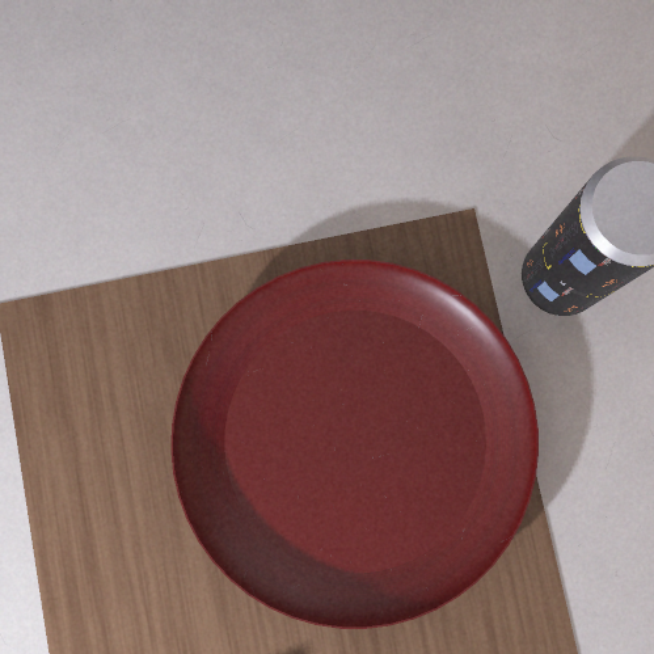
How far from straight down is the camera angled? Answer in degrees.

Around 10°

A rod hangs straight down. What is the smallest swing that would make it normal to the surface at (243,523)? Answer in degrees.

Around 23°

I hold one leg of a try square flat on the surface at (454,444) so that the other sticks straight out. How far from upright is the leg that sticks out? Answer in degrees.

Around 0°

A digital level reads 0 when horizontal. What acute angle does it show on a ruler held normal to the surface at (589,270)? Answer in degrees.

Around 0°

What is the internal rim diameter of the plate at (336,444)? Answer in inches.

Around 9 inches

